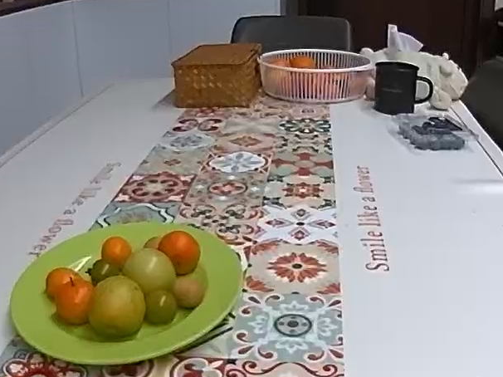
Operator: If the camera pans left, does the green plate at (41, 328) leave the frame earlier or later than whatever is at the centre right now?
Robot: Later.
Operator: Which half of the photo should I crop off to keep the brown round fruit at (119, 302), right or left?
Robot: Right.
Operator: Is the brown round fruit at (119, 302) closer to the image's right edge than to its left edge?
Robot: No.
